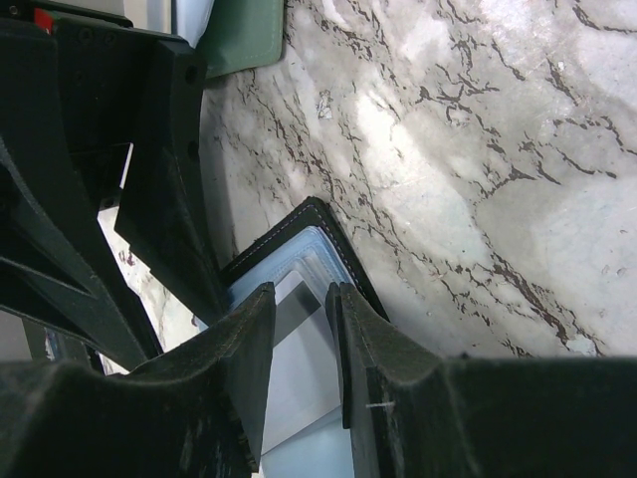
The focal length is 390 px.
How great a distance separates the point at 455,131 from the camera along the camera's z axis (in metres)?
0.13

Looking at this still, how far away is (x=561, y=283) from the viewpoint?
0.375 ft

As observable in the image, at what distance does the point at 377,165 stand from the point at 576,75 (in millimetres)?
66

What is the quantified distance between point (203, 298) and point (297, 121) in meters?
0.09

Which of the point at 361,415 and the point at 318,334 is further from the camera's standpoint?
the point at 318,334

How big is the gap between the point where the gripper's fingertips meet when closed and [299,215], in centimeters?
3.4

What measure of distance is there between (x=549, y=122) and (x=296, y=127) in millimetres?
98

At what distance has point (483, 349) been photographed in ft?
0.42

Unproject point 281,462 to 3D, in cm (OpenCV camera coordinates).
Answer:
(-1.8, 10.0, 17.5)

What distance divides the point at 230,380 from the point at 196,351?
1.1 centimetres

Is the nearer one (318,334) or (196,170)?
(318,334)

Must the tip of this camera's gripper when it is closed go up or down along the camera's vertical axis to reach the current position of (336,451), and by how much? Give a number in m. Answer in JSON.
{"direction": "down", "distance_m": 0.065}

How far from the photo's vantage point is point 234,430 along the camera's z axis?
3.32 inches

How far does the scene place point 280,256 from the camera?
0.553 ft

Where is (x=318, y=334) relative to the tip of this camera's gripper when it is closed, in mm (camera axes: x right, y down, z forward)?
(4, 18, 8)

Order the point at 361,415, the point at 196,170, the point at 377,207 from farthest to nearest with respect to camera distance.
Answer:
1. the point at 196,170
2. the point at 377,207
3. the point at 361,415

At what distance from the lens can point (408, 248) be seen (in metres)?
0.14

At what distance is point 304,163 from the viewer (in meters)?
0.17

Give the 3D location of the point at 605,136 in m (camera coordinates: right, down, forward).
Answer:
(0.077, -0.029, 0.105)

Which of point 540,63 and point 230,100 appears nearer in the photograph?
point 540,63

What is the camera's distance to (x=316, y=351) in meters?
0.16

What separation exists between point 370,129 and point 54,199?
0.11 m

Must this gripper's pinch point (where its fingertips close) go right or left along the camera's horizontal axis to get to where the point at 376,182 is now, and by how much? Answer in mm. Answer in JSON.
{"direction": "right", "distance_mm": 27}

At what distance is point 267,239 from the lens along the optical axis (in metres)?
0.17

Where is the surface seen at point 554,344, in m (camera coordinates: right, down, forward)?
(0.070, 0.031, 0.117)

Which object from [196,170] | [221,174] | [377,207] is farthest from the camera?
[221,174]

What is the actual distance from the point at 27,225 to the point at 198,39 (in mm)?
111
